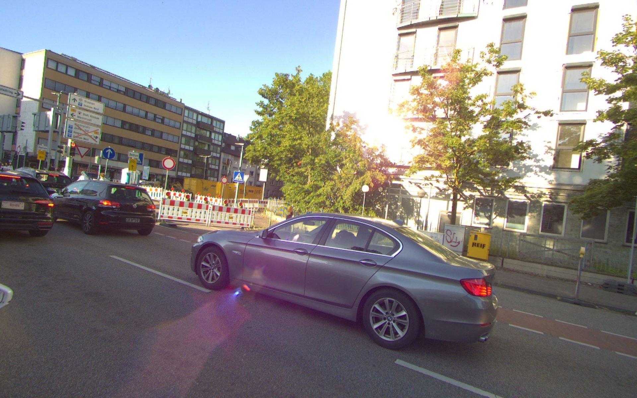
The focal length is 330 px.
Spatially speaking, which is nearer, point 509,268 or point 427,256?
point 427,256

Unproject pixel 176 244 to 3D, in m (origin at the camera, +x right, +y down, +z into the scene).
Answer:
(-4.19, 1.02, 9.60)

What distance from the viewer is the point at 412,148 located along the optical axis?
629 inches

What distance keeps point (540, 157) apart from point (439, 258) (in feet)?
53.9

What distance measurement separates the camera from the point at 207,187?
44.5 metres

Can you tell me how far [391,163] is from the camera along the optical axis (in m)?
19.2

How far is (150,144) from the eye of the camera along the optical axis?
62.7 meters

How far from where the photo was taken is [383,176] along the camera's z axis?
55.5 feet

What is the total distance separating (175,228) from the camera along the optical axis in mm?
13369

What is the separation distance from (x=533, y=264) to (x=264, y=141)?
17.5m

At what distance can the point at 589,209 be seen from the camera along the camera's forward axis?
522 inches

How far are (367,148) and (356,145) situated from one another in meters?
3.86

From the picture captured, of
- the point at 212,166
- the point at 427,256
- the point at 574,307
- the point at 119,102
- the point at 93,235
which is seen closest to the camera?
the point at 427,256

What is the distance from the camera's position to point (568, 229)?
16.0 m

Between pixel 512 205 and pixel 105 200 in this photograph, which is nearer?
pixel 105 200

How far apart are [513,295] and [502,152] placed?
5262 mm

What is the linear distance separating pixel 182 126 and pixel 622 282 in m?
72.3

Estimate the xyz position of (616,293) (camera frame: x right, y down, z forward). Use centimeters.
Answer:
(933, 259, 1029)

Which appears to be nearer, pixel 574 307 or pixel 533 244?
pixel 574 307

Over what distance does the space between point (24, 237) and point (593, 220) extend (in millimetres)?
21395

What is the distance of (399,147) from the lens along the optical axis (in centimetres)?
2349

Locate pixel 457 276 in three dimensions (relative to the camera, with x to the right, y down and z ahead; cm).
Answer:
(150, 73, 358)

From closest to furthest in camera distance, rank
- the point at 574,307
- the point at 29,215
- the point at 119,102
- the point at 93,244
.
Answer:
the point at 29,215 < the point at 93,244 < the point at 574,307 < the point at 119,102
